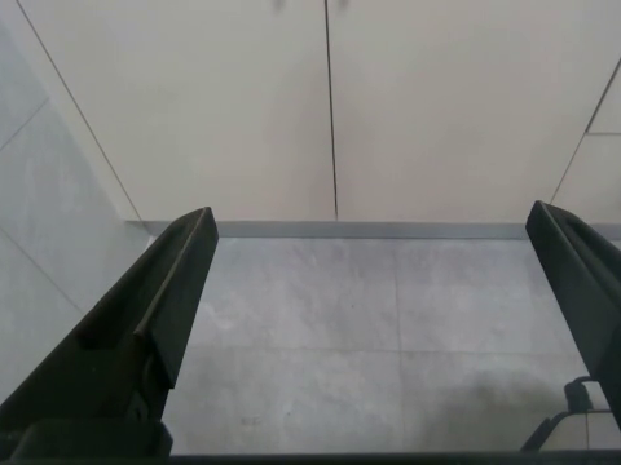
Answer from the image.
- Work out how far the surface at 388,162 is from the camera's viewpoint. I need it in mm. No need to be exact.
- Somewhere near 745 mm.
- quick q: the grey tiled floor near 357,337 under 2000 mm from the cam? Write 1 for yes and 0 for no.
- 1
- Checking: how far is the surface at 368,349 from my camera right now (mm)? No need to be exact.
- The depth is 821 mm.
